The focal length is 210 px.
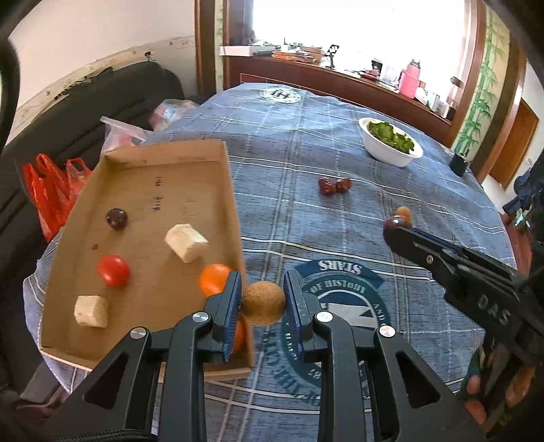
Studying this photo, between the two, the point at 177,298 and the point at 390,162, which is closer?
the point at 177,298

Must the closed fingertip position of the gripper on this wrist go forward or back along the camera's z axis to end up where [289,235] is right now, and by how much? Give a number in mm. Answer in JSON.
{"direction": "forward", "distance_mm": 106}

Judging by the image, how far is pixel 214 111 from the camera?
439 mm

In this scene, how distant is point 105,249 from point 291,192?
251 mm

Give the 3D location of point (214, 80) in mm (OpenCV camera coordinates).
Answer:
(-329, -1001, 1195)

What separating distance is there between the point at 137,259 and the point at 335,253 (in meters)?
0.217

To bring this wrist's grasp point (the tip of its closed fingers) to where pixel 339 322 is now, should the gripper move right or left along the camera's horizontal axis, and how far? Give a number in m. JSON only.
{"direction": "right", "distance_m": 0.031}

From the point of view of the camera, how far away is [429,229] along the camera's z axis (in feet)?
0.837

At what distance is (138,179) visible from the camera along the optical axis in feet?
0.889

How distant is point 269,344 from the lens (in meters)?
0.161

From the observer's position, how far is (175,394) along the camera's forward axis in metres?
0.041

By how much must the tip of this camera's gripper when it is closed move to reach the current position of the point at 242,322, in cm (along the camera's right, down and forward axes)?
(-1.4, 4.2, 1.8)

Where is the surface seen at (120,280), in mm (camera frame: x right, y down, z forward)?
(-132, 54, 160)

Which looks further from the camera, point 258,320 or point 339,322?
point 258,320

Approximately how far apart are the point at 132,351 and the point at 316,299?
0.082 m

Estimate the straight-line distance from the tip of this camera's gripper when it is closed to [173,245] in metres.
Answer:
0.102

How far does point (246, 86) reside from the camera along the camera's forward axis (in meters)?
0.572

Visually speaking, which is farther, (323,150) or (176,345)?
(323,150)

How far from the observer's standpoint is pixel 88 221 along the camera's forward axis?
209mm

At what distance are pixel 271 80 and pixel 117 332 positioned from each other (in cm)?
108.9

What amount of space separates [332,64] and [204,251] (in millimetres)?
940

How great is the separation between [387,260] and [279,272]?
13.5 cm

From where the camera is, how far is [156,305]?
16.6cm

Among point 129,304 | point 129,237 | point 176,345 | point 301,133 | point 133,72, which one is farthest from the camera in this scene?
point 133,72

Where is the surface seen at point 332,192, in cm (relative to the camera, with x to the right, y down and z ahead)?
(9.8, -4.2, 27.9)

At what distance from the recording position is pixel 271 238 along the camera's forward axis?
0.766ft

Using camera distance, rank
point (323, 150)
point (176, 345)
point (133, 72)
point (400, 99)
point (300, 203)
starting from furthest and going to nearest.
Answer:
point (133, 72) > point (400, 99) > point (323, 150) > point (300, 203) > point (176, 345)
